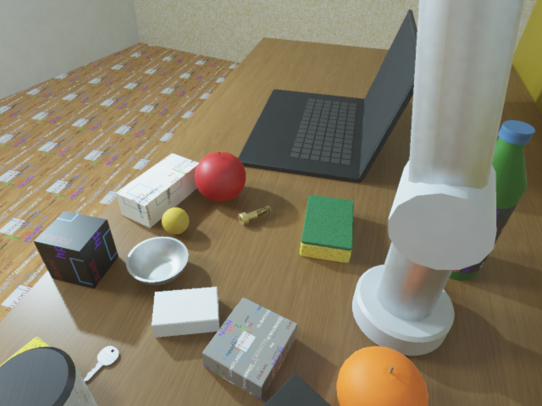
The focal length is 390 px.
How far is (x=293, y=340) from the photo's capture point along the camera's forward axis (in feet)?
1.466

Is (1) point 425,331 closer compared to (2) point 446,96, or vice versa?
(2) point 446,96

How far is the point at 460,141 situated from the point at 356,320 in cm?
25.4

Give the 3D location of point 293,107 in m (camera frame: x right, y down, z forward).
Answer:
(0.050, -0.218, 0.896)

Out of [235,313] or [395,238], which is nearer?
[395,238]

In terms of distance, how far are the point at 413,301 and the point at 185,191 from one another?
38.6 centimetres

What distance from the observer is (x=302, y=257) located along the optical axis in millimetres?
555

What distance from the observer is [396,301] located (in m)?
0.431

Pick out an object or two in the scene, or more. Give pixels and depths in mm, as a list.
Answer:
- bolt (253, 215): 601 mm
- box (157, 189): 590 mm
- ball (175, 221): 555 mm

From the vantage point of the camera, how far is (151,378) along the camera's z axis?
1.349ft

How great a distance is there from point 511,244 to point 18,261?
6.236 ft

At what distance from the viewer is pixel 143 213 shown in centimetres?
57.5

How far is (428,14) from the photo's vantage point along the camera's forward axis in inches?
10.65

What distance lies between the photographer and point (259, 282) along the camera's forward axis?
51.7 centimetres

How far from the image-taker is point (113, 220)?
60.0 cm

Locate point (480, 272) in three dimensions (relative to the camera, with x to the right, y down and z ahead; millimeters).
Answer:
(285, 95, 547)

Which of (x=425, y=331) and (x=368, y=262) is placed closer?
(x=425, y=331)

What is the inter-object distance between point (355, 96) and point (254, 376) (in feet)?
2.537
